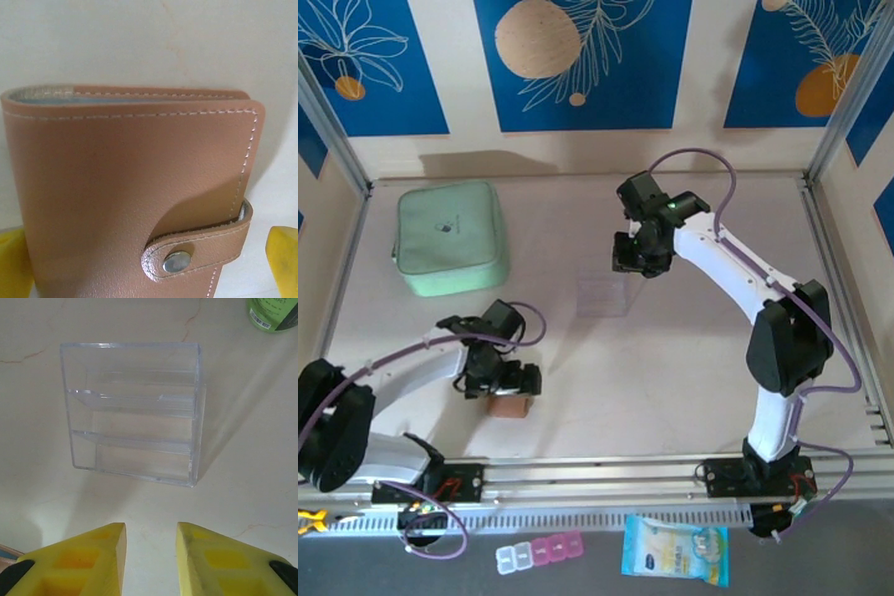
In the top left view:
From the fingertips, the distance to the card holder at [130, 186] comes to 3.4 cm.
